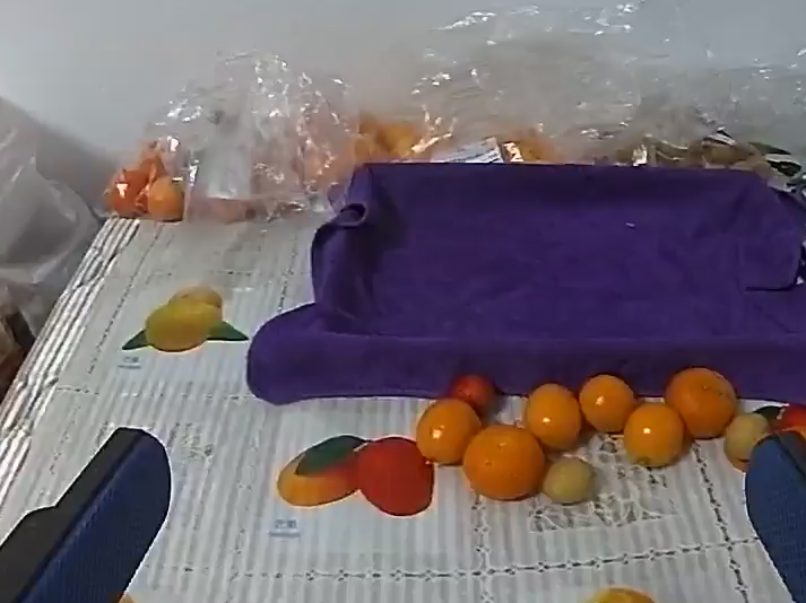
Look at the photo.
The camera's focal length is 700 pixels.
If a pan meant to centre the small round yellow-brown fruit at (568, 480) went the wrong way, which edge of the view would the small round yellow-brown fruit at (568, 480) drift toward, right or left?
right

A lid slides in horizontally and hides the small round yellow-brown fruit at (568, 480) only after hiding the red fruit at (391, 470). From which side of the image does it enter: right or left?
left

